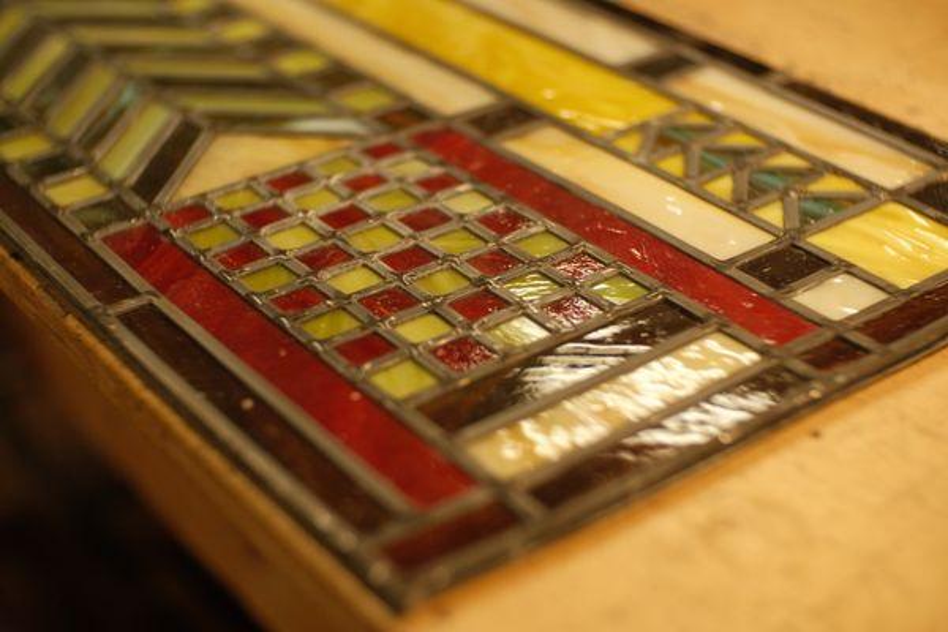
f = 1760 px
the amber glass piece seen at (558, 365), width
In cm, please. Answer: roughly 2 centimetres
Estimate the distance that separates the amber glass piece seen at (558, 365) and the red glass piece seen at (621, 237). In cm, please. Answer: roughly 8 centimetres
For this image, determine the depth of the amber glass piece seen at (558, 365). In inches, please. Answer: roughly 21 inches
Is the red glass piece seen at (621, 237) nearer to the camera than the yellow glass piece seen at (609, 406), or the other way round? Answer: the yellow glass piece
